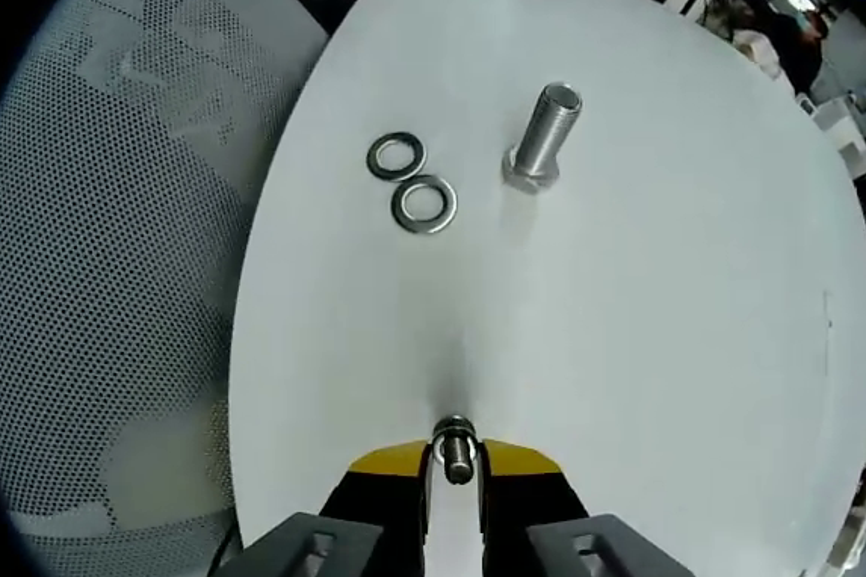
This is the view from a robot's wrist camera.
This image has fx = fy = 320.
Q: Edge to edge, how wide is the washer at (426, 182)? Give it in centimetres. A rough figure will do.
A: Roughly 4 centimetres.
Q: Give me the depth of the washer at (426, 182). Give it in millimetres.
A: Roughly 173 millimetres.
